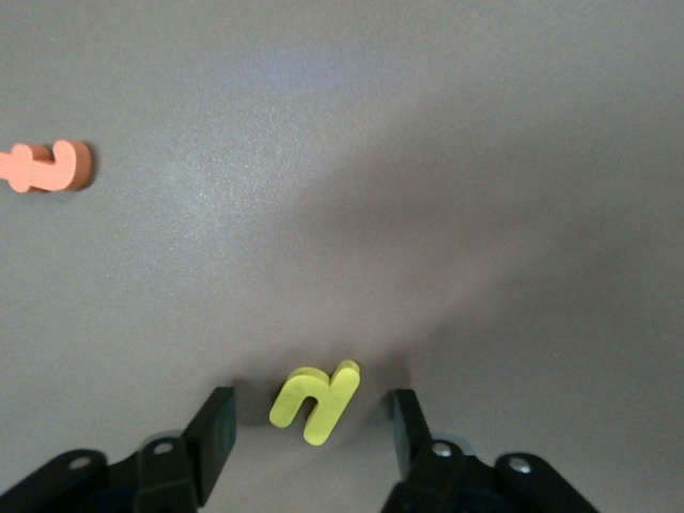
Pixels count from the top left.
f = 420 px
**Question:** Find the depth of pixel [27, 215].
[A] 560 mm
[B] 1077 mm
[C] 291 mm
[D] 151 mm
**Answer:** [D] 151 mm

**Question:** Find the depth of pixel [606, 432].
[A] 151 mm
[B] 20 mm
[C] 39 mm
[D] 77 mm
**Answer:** [A] 151 mm

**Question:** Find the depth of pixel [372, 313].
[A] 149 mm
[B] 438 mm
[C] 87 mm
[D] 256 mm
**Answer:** [A] 149 mm

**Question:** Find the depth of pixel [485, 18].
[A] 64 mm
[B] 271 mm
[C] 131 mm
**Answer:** [C] 131 mm

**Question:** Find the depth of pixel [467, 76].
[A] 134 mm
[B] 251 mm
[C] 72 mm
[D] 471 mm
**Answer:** [A] 134 mm

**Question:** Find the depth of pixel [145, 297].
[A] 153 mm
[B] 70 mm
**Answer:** [A] 153 mm

